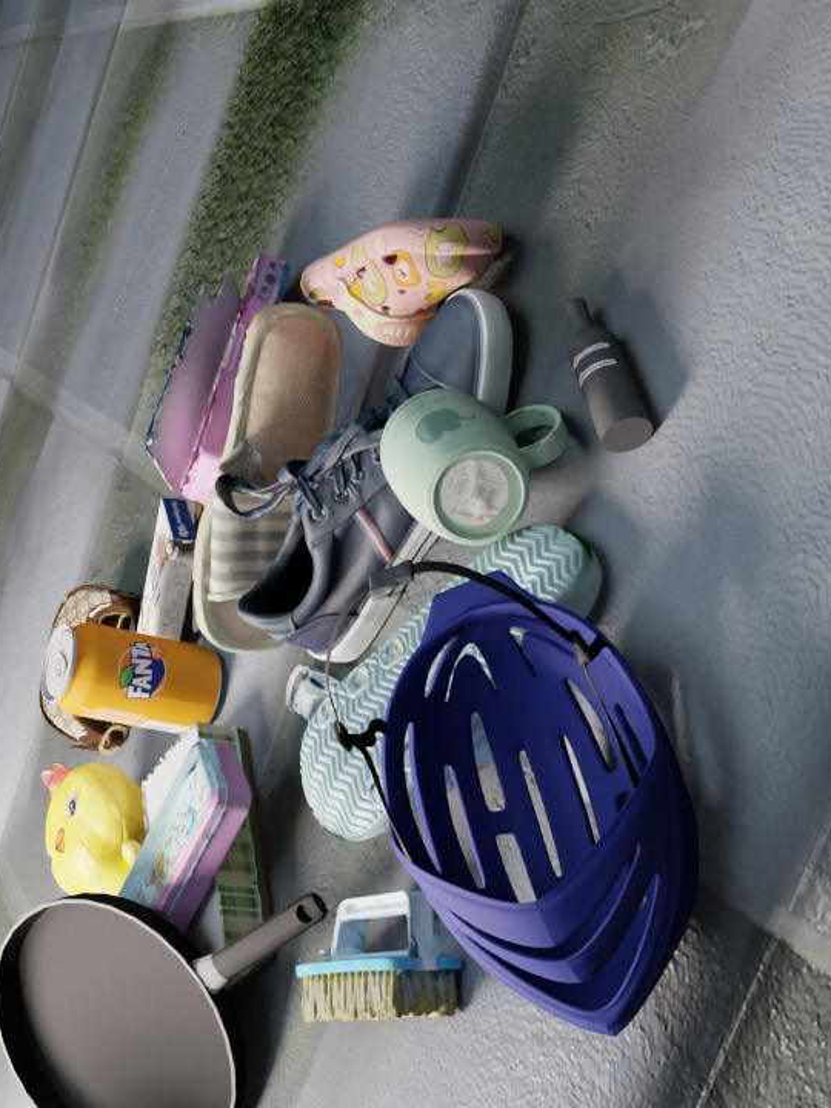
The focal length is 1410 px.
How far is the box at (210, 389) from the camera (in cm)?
121.3
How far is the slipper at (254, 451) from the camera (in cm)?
108.0
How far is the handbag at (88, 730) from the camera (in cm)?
139.9
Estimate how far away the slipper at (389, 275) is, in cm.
102.8
